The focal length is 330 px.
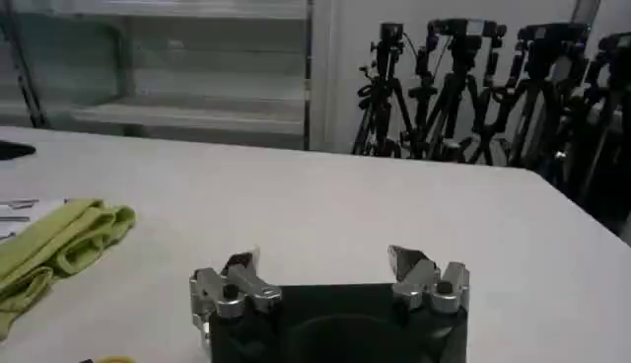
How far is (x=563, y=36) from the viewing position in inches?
40.25

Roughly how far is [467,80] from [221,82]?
1017mm

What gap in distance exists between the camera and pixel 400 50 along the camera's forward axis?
109.2 cm

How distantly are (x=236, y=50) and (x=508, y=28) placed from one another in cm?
120.2

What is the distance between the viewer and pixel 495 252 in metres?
0.372

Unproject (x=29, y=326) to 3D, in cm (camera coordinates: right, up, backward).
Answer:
(-23.2, -11.0, -25.9)

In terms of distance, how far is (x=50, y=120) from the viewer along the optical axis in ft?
3.772

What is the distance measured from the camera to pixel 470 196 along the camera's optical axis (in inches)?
19.88

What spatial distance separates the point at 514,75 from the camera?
127.5cm

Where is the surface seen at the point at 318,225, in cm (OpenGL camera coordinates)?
(-0.1, -4.7, -41.3)

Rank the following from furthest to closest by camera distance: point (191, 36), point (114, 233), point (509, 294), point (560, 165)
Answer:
point (191, 36) > point (560, 165) > point (114, 233) > point (509, 294)

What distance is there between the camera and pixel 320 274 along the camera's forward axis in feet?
1.073

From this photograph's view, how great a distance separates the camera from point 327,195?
49.2cm

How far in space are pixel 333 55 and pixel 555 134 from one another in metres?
0.939

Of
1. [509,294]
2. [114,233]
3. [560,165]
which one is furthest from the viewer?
[560,165]

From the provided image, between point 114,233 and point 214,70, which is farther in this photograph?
point 214,70

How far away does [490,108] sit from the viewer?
1326mm

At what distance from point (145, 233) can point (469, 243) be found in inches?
15.15

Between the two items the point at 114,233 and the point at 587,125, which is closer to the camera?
the point at 114,233

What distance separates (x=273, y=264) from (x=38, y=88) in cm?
126.1

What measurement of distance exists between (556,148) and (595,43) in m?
0.714

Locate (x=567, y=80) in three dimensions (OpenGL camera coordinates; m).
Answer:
(0.775, 0.335, -1.008)

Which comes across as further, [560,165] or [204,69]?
[204,69]
